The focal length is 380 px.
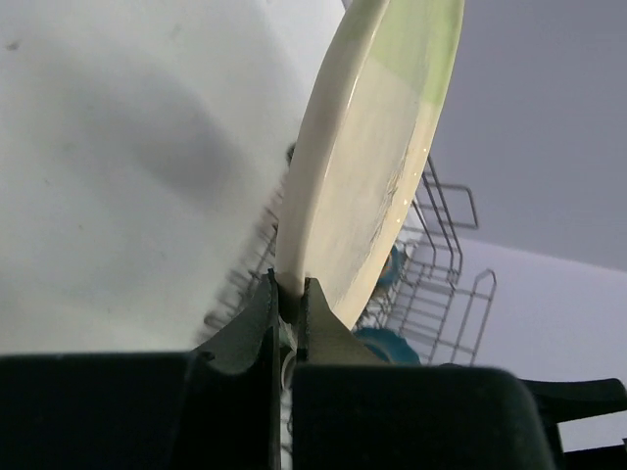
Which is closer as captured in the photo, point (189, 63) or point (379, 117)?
point (379, 117)

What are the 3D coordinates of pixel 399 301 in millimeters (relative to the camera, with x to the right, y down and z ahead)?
(218, 161, 962)

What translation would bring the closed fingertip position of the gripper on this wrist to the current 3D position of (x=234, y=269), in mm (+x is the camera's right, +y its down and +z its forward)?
(-98, 26, 363)

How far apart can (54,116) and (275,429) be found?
1.144 ft

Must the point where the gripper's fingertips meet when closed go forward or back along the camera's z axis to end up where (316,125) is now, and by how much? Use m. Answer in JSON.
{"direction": "back", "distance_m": 0.037}

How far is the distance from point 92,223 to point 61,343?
11.6cm

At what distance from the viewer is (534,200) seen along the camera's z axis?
0.766 m

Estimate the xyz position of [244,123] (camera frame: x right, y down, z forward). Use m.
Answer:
(-0.084, -0.141, 0.475)

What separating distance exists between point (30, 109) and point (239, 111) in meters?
0.218

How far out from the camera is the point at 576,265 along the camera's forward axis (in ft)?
2.941

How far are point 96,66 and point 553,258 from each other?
38.92 inches

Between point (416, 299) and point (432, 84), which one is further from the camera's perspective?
point (416, 299)

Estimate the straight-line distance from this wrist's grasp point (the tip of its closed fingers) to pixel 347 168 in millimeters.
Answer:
60

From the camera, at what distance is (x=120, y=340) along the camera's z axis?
403mm

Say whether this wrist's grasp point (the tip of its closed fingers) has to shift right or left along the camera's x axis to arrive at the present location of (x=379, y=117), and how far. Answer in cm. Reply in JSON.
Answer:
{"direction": "right", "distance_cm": 3.9}

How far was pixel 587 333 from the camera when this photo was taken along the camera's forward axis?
2.712ft

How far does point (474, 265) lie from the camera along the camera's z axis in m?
1.011

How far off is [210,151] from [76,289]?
0.658 ft

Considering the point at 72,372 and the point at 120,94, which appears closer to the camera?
the point at 72,372

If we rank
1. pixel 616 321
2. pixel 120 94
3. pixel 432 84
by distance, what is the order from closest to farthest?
pixel 432 84 < pixel 120 94 < pixel 616 321

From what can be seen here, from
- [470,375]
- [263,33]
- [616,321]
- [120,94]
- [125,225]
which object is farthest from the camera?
[616,321]

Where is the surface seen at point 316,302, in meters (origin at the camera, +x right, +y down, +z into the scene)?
(0.001, 0.019, 0.112)

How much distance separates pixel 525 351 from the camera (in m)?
0.860

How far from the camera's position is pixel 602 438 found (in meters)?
0.732

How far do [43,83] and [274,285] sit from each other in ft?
0.988

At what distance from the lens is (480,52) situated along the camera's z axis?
54.7cm

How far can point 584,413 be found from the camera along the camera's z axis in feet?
0.861
